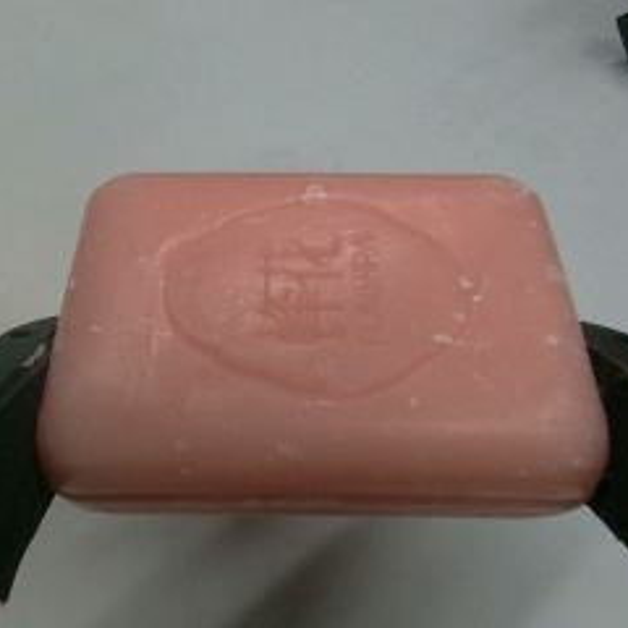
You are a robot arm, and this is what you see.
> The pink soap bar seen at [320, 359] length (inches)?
3 inches
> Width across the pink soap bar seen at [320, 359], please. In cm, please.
5 centimetres
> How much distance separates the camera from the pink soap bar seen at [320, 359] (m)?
0.07 metres
